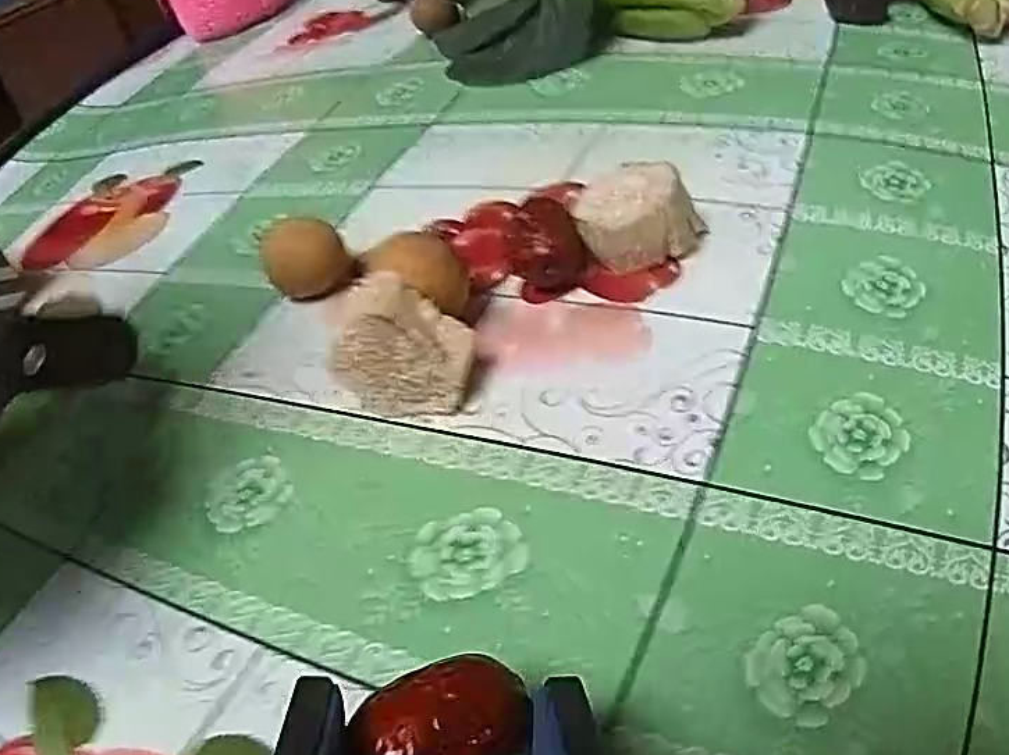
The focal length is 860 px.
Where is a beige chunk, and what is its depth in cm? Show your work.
Pixel: (402, 358)
Edge pixels: (338, 331), (472, 365)
Size in pixels = sqrt((472 - 338)^2 + (365 - 331)^2) = 138 px
Physical size: about 3.1 cm
Depth = focal length * physical size / size in pixels = 860 * 3.1 / 138 = 19.3 cm
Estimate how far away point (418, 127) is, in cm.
30.0
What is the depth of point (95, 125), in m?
0.443
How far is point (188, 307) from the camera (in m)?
0.262
